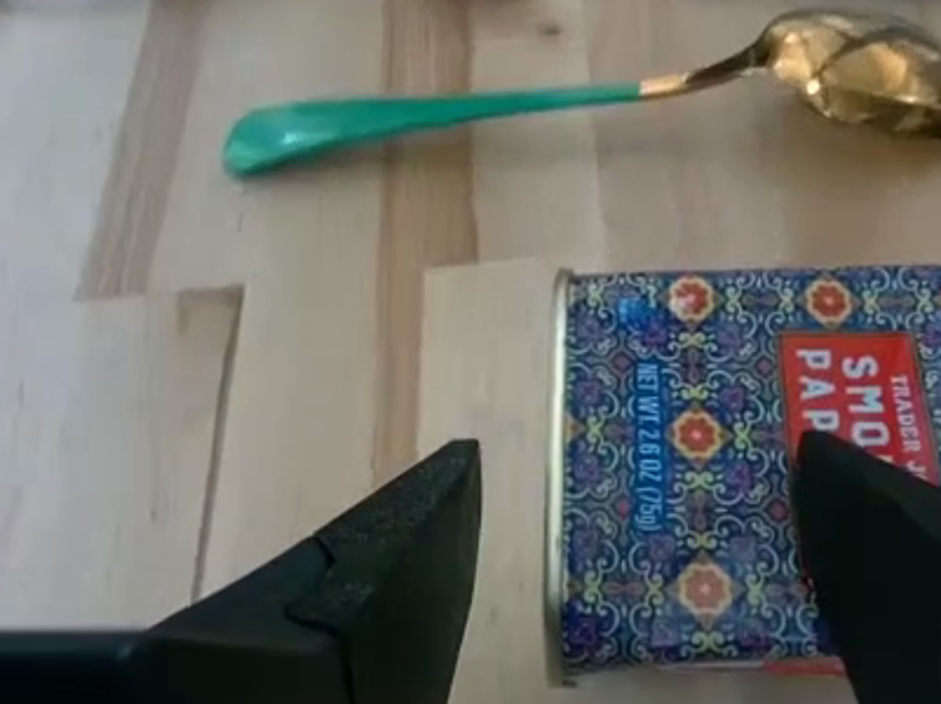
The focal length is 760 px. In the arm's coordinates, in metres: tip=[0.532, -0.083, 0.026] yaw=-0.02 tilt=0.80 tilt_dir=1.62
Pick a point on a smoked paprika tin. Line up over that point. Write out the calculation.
Smoked paprika tin: pixel (916, 360)
Where the gripper would land: (639, 473)
Gap right in the image ≈ 0.043 m
Gap up in the image ≈ 0.017 m
Image right, in the arm's axes = (cos(yaw), sin(yaw)) = (cos(-0.02), sin(-0.02)) = (1.000, -0.020)
Image up, in the arm's axes = (-sin(yaw), cos(yaw)) = (0.020, 1.000)
Move = gap right · image right + gap up · image up = 0.043 · (1.000, -0.020) + 0.017 · (0.020, 1.000) = (0.043, 0.016) m
Target = tip + move = (0.532, -0.083) + (0.043, 0.016) = (0.575, -0.067) m
Distance to move = √(0.043² + 0.016²) = 0.046 m
Lined up before moving (within 0.02 m)? 0.046 ≥ 0.02, so no
